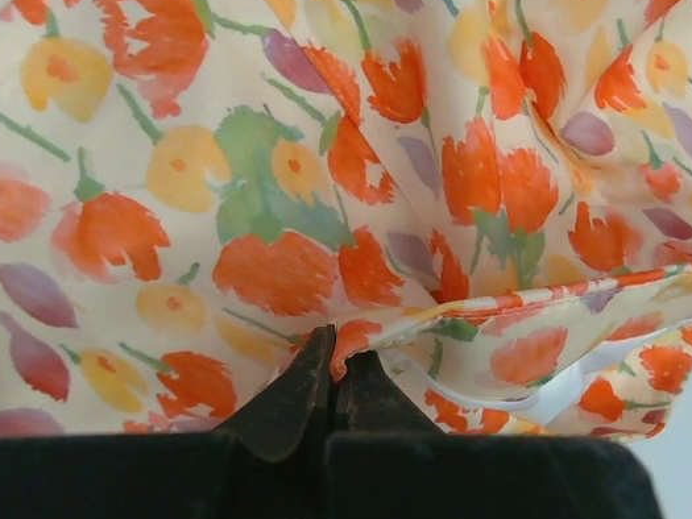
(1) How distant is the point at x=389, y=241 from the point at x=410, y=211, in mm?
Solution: 15
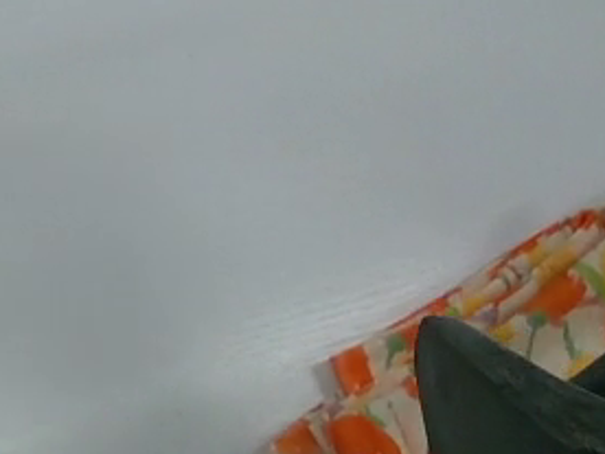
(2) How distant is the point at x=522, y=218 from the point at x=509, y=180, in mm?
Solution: 22
